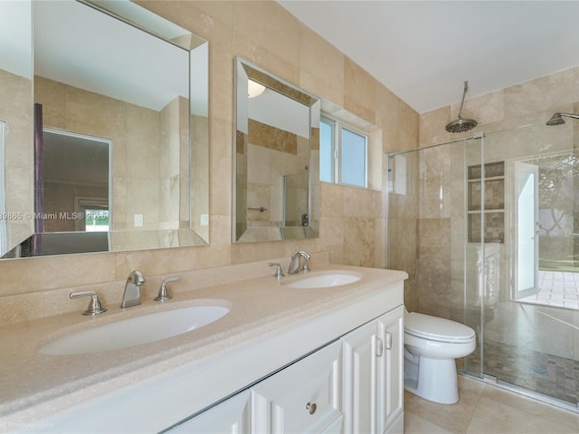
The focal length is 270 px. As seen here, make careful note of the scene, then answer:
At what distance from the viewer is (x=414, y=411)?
168 cm

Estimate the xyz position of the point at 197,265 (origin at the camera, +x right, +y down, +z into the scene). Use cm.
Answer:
(-38, 21, 118)

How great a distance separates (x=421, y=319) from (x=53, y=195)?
2.14 m

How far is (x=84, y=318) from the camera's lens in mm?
818

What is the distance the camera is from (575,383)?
181 cm

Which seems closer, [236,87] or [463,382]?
[236,87]

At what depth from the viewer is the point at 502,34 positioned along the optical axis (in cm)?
172

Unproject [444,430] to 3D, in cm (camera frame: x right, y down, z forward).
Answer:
(88, 121, 151)

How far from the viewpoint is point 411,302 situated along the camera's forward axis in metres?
2.58

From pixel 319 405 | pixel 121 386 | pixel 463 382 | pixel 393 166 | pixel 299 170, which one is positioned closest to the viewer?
pixel 121 386

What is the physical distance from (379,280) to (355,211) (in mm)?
884

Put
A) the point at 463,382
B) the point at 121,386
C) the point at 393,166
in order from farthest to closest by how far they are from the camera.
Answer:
1. the point at 393,166
2. the point at 463,382
3. the point at 121,386

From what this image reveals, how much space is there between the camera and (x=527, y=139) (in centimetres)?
219

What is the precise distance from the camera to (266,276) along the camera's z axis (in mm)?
1403

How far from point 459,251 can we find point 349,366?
1981 millimetres

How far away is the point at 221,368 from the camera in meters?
0.68

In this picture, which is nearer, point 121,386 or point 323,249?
point 121,386

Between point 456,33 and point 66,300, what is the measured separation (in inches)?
95.9

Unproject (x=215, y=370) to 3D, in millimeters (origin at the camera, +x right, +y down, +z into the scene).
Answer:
(-177, 369, 667)

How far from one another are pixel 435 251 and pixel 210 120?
2.42 meters

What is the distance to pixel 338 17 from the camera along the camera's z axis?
1628 millimetres

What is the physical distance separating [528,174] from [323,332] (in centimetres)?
238

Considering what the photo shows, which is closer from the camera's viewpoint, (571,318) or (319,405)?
(319,405)
